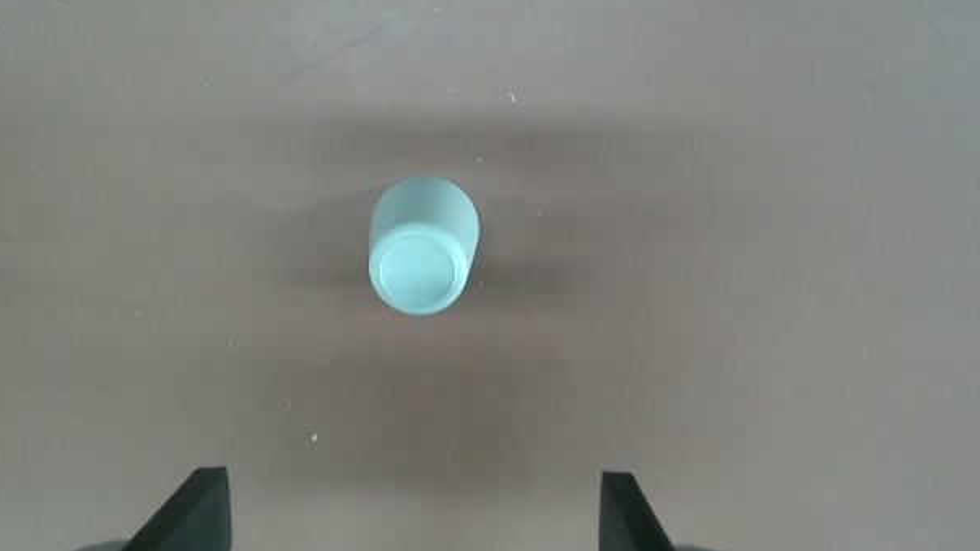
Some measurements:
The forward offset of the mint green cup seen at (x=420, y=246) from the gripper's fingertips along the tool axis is 19 cm.
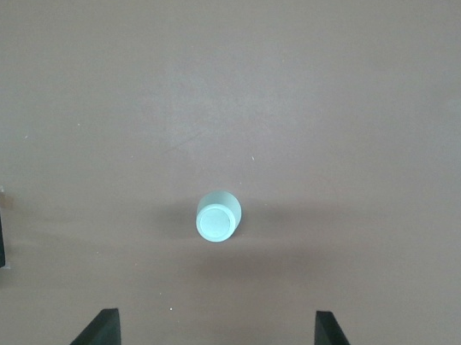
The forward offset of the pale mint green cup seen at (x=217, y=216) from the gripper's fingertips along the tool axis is 31 cm.
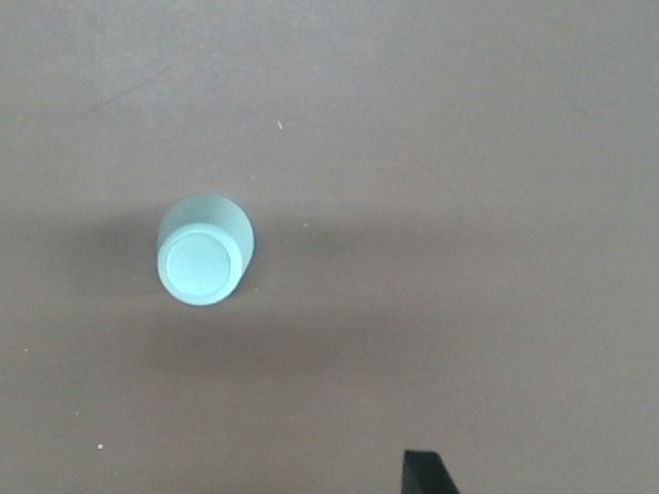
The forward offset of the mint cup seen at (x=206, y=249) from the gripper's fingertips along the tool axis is 30 cm.
